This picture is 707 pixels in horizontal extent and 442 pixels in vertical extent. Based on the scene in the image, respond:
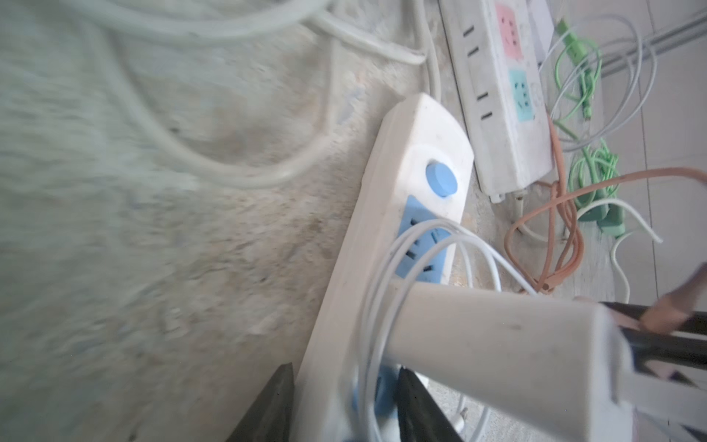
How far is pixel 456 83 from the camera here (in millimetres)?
192

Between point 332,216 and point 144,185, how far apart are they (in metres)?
0.073

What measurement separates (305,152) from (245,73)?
37 mm

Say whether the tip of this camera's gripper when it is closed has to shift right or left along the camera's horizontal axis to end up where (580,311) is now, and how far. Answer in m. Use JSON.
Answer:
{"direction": "right", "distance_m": 0.054}

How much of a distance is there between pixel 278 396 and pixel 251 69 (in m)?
0.115

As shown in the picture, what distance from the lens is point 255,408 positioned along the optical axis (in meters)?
0.069

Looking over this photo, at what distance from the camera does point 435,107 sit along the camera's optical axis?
4.88 inches

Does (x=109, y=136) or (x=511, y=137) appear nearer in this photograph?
(x=109, y=136)

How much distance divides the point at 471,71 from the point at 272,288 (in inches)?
7.64

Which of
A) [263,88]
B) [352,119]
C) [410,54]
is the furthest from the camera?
[410,54]

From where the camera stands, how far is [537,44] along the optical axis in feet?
0.749

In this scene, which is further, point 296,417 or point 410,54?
point 410,54

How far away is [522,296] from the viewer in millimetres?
66

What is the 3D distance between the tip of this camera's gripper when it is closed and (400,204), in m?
0.070

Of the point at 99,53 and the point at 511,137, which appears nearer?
the point at 99,53

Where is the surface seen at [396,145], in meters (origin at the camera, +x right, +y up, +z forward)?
(0.026, 0.039, 0.117)

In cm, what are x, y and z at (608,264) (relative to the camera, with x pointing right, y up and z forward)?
(47.0, -4.8, 43.3)

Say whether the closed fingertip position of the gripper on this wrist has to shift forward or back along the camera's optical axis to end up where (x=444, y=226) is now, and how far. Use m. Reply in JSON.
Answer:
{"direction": "forward", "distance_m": 0.022}

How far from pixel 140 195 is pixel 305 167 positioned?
6.1 cm

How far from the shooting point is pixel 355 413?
87 mm

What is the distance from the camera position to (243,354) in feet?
0.312

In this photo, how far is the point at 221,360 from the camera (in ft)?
0.298

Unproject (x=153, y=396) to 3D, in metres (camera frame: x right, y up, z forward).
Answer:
(-0.061, -0.048, 0.079)

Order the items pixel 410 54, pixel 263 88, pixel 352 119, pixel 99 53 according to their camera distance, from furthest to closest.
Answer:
1. pixel 410 54
2. pixel 352 119
3. pixel 263 88
4. pixel 99 53

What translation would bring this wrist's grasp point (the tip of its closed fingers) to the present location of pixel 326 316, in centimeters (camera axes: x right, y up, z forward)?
(-0.6, 1.9, 0.8)

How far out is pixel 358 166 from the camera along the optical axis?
0.133m

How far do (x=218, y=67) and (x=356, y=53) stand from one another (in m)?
0.077
